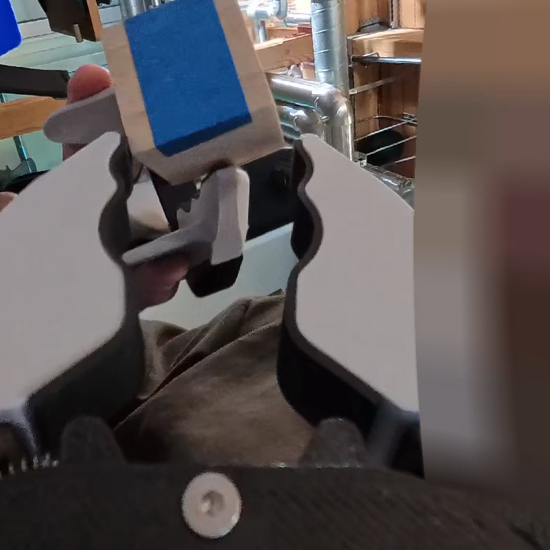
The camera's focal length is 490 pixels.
**Question:** checking depth order, the cube seen at x=185, y=90 or the point at x=233, y=240 nearer the camera?
**Answer:** the cube seen at x=185, y=90

**Question:** Depth of the point at x=315, y=455 from the viewer?
**Answer:** 2.5 in

**Question:** Camera distance of the point at x=338, y=301?
**Answer:** 3.2 in

**Question:** In this picture, how far from the camera is the point at x=252, y=435?
**Answer:** 11.3 in

**Question:** Judging from the image, how far is the point at x=233, y=240 from the cube seen at x=185, y=90?
**Answer:** 2.6 in

**Question:** What's the spatial distance between the point at x=252, y=435 and the point at x=338, y=301?
**Answer:** 8.6 in

